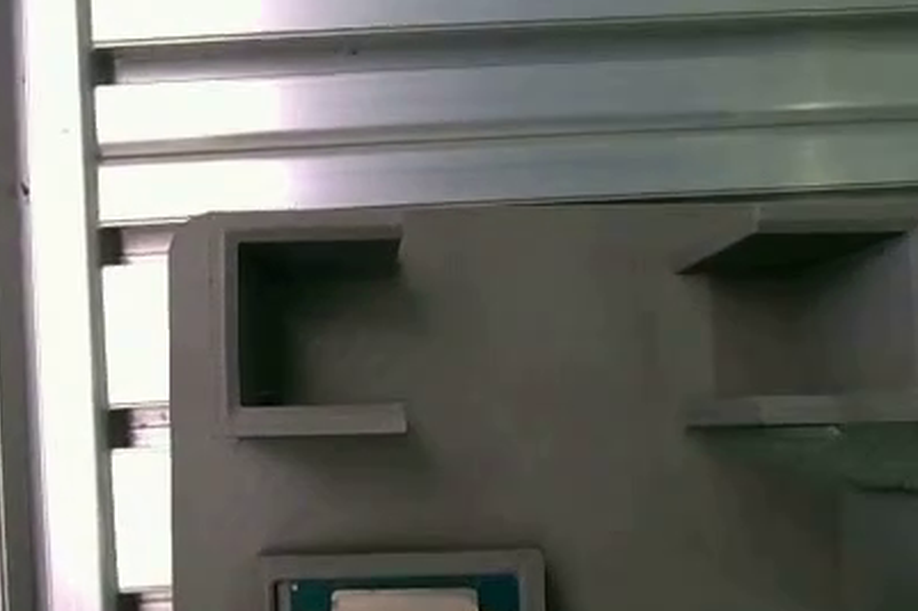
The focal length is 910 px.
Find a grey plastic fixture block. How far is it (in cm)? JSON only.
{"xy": [820, 305], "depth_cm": 18.5}
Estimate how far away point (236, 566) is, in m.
0.191
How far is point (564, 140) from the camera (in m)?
0.200
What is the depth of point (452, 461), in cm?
19.2
